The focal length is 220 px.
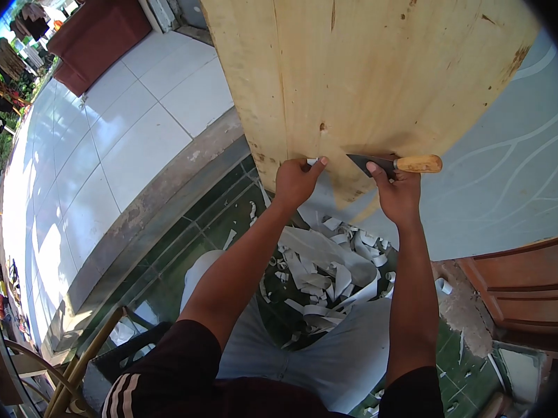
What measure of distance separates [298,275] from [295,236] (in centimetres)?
15.3

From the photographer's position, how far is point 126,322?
0.758 m

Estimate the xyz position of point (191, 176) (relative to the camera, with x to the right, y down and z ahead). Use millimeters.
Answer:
(-294, -112, 682)

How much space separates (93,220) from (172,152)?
1.564 feet

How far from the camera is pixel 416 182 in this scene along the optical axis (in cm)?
30.0

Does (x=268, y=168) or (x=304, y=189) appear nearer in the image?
(x=304, y=189)

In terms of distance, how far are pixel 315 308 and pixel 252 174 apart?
611 millimetres

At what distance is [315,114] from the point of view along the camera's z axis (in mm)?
330

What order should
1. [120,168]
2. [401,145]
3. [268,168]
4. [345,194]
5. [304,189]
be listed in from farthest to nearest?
[120,168] > [268,168] > [345,194] > [304,189] > [401,145]

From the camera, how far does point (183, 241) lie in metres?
0.868

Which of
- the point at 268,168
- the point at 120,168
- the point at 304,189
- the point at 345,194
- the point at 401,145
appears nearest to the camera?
the point at 401,145

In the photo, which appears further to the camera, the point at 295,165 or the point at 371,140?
the point at 295,165

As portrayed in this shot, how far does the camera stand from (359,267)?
0.767 meters

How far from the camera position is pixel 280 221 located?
15.95 inches

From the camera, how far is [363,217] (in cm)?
66.9

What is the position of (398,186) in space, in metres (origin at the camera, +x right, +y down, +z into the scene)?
(0.196, -0.038, 0.312)

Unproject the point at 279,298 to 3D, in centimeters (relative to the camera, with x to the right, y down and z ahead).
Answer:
(0.6, 34.3, 77.6)

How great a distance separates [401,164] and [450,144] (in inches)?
3.45

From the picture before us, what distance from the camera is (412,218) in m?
0.314

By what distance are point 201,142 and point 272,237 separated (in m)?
0.506

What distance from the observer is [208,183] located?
30.01 inches

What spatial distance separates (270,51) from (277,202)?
0.871 ft

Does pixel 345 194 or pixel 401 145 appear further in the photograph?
pixel 345 194
